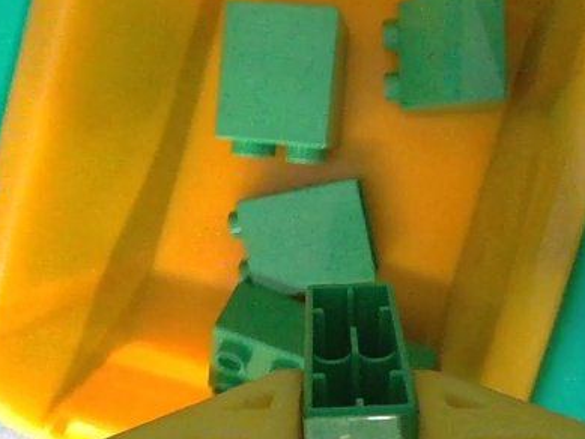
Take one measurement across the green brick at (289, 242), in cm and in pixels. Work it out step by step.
Actual size ~ 3.8 cm
Edges: (247, 251), (367, 228)
Size in the image = sqrt((367 - 247)**2 + (251 - 228)**2) = 122 px
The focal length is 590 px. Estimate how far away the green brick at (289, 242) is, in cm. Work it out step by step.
Distance from the camera = focal length * actual size / size in the image = 590 * 3.8 / 122 = 18.4 cm
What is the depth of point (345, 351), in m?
0.103
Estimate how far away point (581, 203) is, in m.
0.111
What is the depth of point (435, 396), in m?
0.079
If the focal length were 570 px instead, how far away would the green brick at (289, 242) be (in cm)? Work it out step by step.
Distance from the camera = focal length * actual size / size in the image = 570 * 3.8 / 122 = 17.8 cm
